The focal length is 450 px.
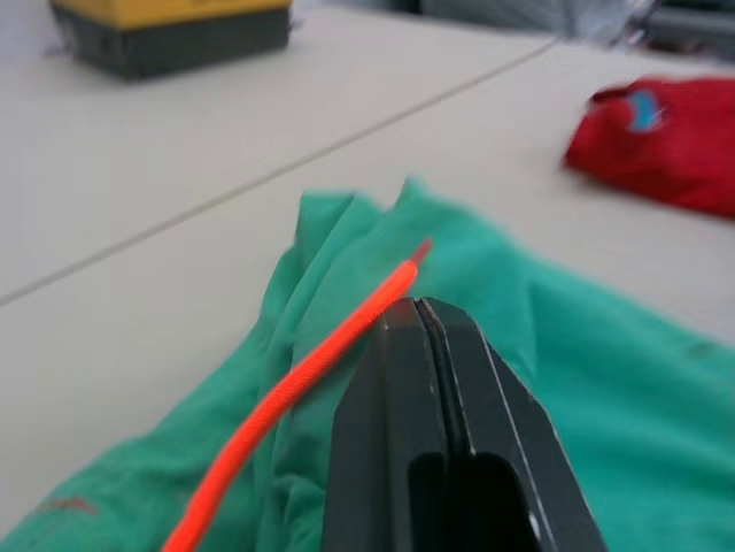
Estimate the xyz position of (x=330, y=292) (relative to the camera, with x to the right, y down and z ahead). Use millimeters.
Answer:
(-9, 4, 119)

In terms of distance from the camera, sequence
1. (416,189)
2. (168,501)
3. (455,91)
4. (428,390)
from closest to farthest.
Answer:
(428,390) → (168,501) → (416,189) → (455,91)

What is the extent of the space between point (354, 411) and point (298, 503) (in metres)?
0.027

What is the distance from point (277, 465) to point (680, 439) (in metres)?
0.101

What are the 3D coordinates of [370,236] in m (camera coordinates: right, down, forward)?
(0.002, -0.012, 0.134)

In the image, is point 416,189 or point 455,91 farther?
point 455,91

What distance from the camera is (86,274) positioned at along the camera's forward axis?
19.6cm

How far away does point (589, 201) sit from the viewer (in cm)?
25.3

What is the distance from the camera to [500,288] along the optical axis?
118 millimetres

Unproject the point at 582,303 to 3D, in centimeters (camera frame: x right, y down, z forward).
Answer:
(6.3, 0.7, 13.0)

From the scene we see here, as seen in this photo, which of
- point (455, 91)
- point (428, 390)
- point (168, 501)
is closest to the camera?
point (428, 390)

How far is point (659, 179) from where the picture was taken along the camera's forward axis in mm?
244

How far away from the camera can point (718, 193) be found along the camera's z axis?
23.2cm

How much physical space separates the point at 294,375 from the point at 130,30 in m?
0.400

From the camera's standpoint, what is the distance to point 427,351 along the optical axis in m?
0.070

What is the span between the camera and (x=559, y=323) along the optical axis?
0.128 metres

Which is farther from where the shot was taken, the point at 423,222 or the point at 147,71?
the point at 147,71

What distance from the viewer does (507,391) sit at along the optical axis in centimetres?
6.7

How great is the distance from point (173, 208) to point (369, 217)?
0.137m

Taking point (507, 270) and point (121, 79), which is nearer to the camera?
point (507, 270)

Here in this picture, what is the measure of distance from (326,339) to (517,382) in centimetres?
4.1

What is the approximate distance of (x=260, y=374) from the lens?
128mm

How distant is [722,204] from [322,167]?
21.8cm
